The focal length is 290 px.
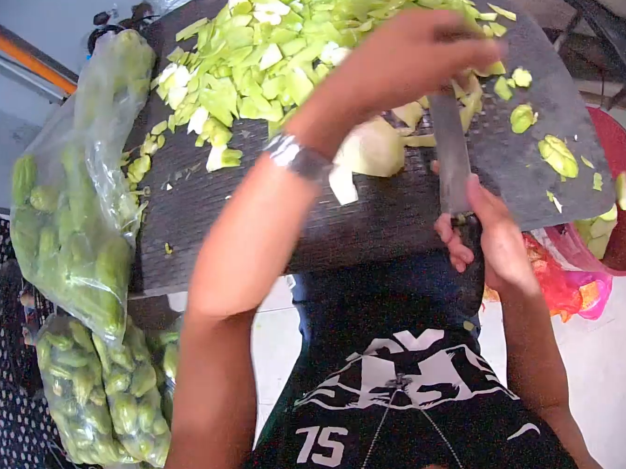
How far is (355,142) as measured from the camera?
0.344 m

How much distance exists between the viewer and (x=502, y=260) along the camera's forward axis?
0.239 m

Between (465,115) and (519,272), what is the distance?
23.1 cm

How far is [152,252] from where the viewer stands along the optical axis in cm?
42.5

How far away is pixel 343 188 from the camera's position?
0.358m

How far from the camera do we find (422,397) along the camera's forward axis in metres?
0.238

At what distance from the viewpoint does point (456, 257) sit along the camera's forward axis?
29.2 cm

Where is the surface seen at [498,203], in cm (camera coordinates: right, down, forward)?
(19.7, -3.6, 26.2)

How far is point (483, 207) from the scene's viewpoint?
258 mm

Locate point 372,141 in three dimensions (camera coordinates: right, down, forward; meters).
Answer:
(0.070, -0.114, 0.332)

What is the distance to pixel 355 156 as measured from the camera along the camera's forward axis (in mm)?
345

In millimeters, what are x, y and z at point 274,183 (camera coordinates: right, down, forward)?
(-29, -39, 214)

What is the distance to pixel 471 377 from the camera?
0.242m
